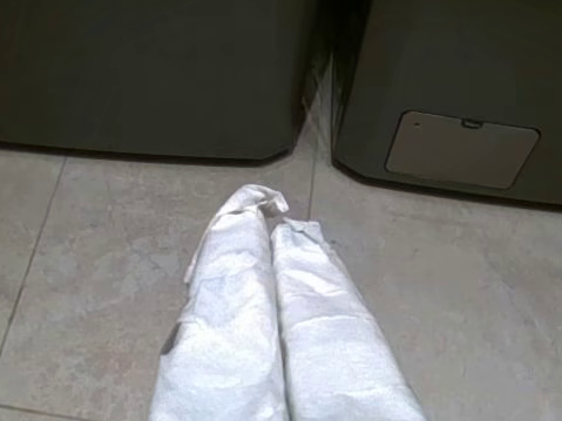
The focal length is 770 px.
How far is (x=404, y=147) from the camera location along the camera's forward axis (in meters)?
0.994

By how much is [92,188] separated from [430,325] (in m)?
0.478

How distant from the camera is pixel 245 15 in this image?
0.856 metres

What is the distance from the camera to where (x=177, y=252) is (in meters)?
0.974

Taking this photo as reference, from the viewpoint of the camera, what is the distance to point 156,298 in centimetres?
92.9

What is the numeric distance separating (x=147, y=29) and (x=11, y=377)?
43.0 centimetres

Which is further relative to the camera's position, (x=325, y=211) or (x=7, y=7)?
(x=325, y=211)

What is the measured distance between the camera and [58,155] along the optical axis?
1.052 metres

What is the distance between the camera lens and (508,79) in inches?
35.07

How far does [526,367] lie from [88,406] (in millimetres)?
517

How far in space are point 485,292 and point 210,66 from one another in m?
0.442

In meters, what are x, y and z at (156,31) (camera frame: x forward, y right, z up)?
(0.870, -0.144, 0.203)

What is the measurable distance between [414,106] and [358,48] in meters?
0.097

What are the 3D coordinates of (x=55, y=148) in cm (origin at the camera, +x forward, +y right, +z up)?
(105.6, -32.1, 8.8)

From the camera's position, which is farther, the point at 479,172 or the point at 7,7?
the point at 479,172

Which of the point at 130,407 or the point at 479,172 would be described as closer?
the point at 130,407

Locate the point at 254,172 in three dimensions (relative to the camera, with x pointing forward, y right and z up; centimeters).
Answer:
(106.6, -4.2, 5.1)

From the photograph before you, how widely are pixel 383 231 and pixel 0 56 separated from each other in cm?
53.2

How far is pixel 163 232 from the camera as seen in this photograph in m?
0.990

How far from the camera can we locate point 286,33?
2.907 ft

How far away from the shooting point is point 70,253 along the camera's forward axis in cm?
95.4
